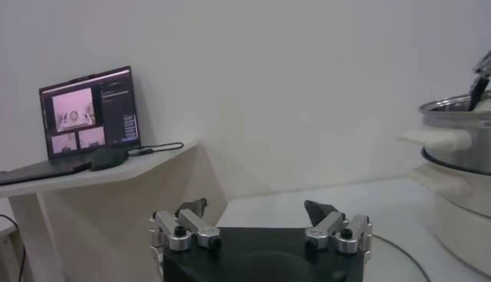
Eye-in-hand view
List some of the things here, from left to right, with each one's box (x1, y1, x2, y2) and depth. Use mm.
- black laptop: [0, 67, 140, 185]; 799 mm
- black computer mouse: [90, 148, 128, 171]; 515 mm
- white electric steamer pot: [400, 91, 491, 276]; 305 mm

